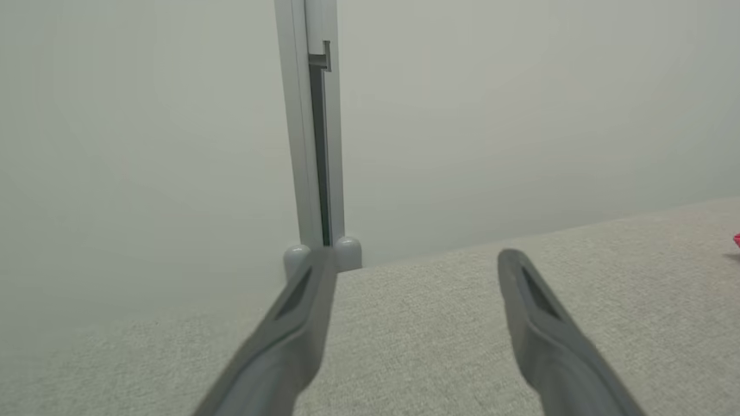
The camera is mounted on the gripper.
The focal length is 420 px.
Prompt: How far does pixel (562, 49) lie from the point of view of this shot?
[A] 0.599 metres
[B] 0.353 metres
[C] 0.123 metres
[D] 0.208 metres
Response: A

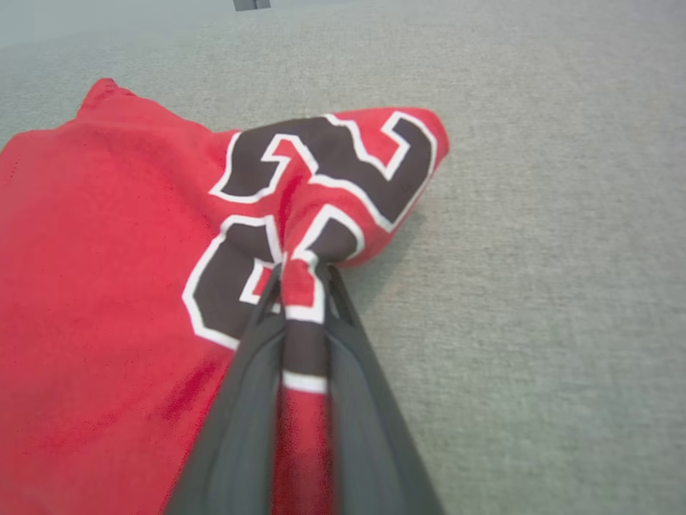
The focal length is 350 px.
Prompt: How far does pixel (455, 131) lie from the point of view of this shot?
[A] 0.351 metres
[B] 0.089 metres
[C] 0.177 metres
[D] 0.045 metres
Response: C

